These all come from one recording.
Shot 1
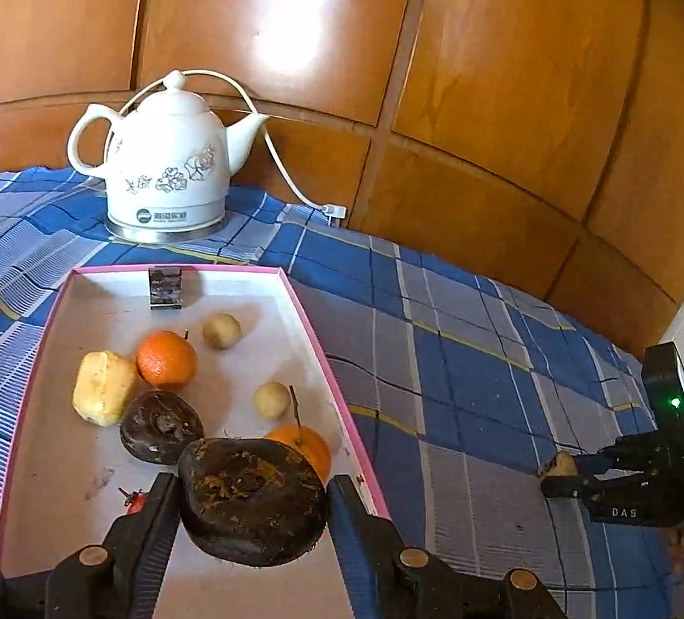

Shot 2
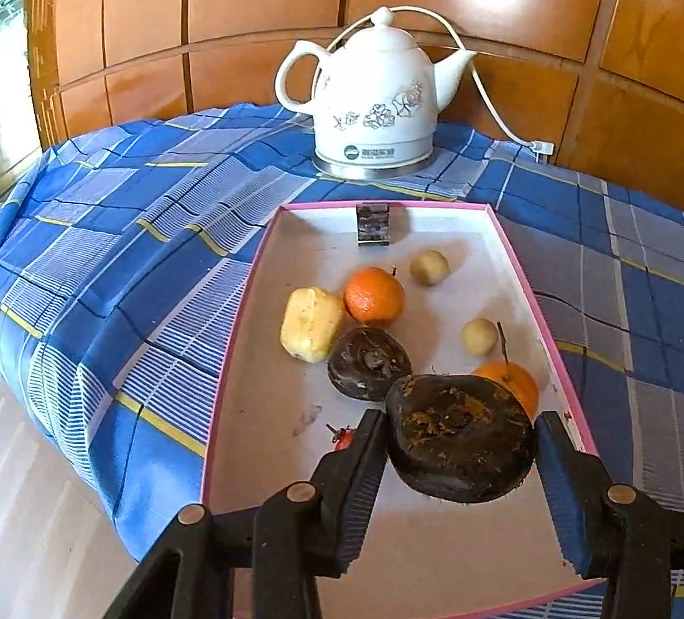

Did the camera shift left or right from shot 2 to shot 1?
right
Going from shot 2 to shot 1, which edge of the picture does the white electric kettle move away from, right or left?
right
